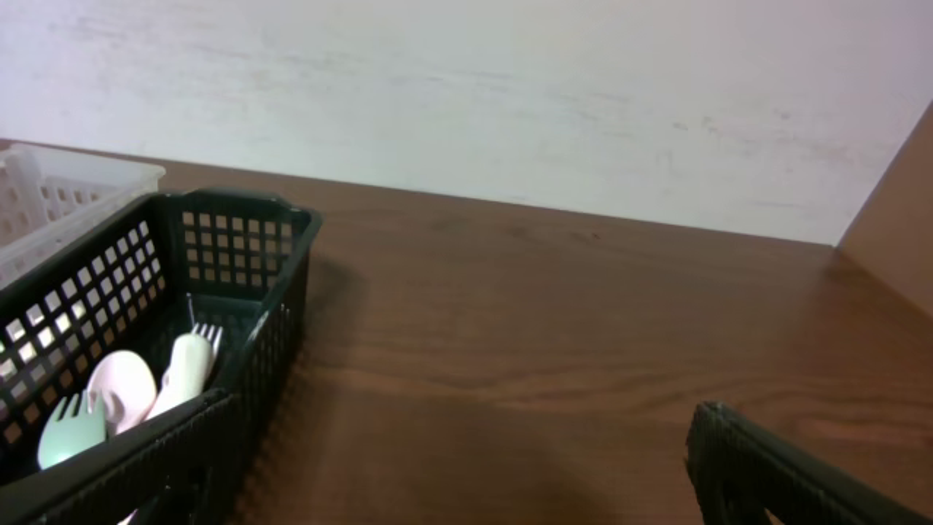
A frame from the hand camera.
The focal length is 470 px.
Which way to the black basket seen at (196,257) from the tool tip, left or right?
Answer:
Left.
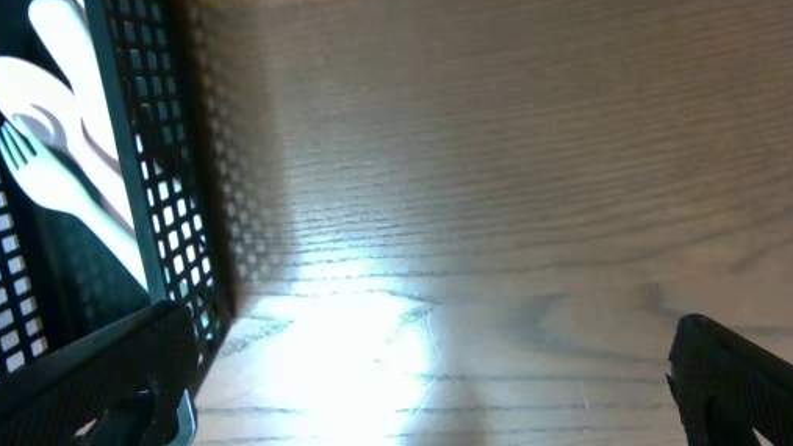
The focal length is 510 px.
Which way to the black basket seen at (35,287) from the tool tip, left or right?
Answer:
Left.
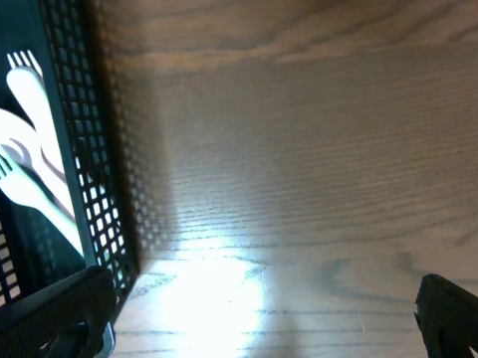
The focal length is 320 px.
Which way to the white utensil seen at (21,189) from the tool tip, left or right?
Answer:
Left.
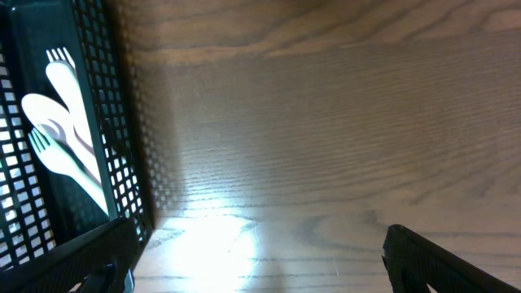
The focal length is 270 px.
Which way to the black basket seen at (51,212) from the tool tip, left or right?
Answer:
Left.
